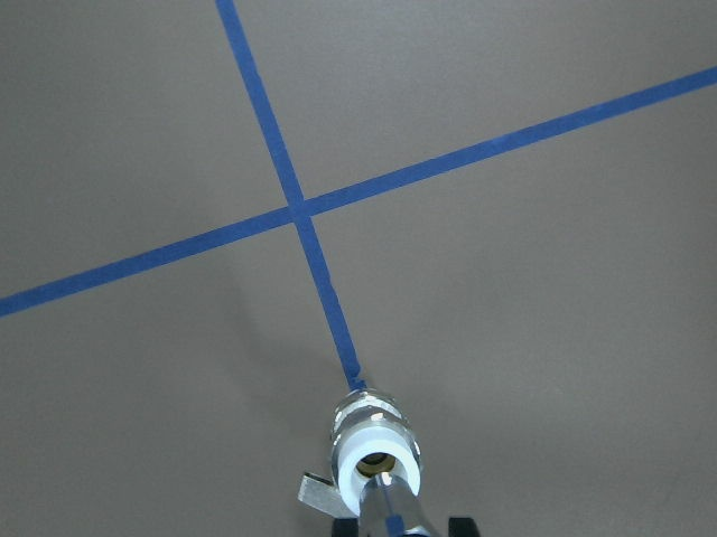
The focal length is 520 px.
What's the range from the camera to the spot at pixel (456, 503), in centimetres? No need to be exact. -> 31
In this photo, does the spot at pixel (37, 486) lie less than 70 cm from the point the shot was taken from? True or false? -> True.
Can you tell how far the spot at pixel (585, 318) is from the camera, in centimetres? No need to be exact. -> 31
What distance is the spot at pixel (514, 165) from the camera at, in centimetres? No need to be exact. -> 31
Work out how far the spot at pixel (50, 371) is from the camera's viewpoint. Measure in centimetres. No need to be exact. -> 29
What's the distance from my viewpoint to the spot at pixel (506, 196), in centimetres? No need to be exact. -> 31
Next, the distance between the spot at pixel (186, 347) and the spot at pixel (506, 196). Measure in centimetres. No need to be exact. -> 21
